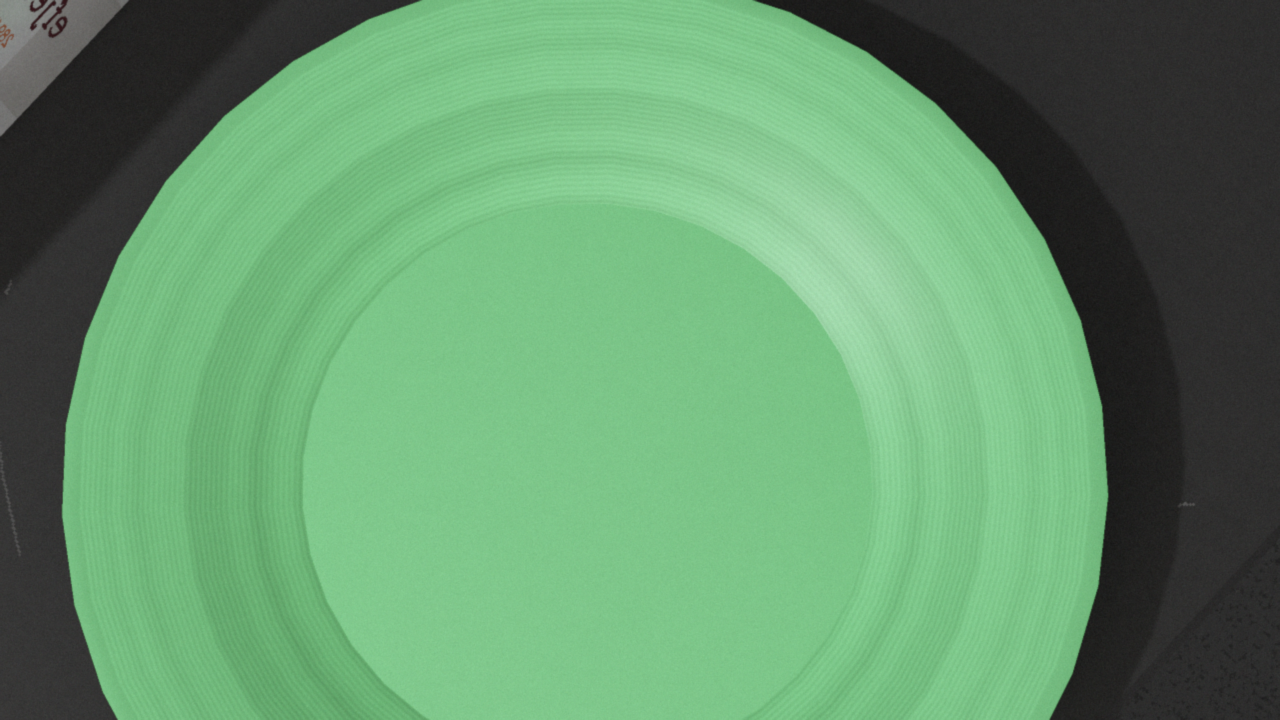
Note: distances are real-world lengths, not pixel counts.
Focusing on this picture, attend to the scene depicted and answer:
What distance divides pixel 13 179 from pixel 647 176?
5.02 inches

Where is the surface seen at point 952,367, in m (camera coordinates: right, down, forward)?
(0.060, 0.001, 0.410)

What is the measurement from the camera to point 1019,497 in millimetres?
401

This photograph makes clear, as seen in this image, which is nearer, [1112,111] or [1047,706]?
[1047,706]

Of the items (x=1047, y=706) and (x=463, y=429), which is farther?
(x=463, y=429)

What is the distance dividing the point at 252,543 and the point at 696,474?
0.281 ft

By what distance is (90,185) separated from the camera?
430 millimetres

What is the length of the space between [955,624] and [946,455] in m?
0.03

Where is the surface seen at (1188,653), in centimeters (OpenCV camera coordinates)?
(29.6, 15.9, 115.7)

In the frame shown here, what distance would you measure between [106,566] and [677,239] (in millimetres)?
126

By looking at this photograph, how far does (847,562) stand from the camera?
409 millimetres

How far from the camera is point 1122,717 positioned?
1149 mm

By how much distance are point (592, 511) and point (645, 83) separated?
0.277ft

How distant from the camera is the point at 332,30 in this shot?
438mm

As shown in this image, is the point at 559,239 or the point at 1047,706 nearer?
the point at 1047,706

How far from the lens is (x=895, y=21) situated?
1.438 feet

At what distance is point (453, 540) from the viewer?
41.0cm

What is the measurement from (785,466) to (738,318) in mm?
31

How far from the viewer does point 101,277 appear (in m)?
0.43

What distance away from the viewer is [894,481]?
16.19 inches

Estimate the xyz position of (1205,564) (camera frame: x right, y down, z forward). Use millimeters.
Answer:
(109, 39, 414)
